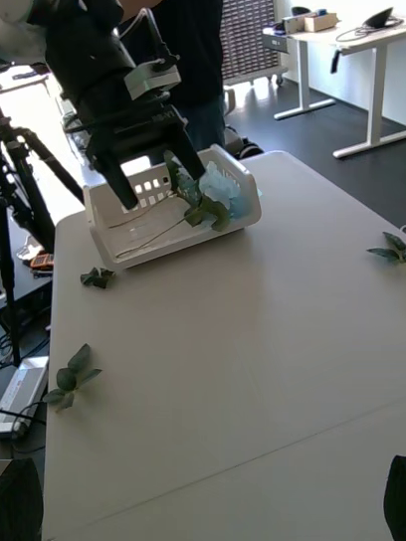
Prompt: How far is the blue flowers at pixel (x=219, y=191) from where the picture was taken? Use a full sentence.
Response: Relative to the camera, the blue flowers at pixel (x=219, y=191) sits at a depth of 0.817m.

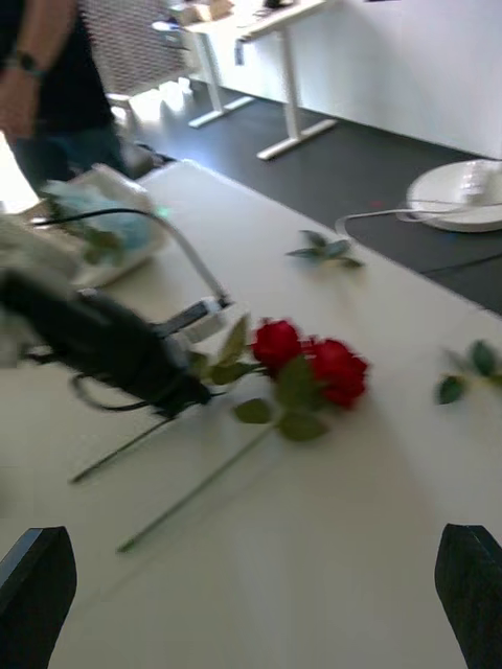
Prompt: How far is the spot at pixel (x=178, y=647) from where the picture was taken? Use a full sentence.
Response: Relative to the camera, the spot at pixel (x=178, y=647) sits at a depth of 0.362m.

